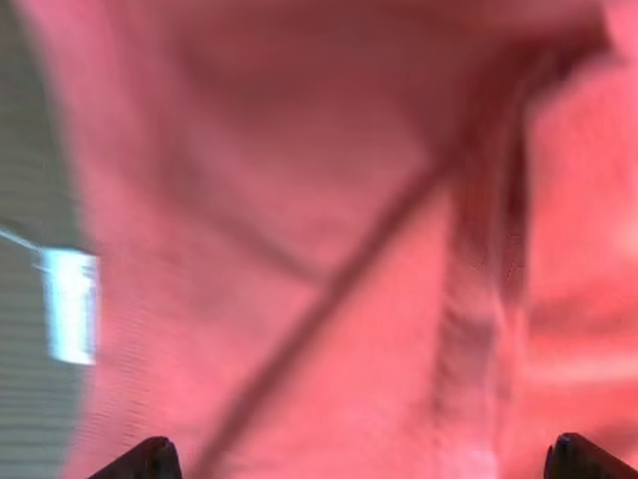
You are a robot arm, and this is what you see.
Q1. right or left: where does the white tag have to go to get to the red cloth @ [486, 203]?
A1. right

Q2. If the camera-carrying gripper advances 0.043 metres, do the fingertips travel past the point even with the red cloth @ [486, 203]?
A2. no

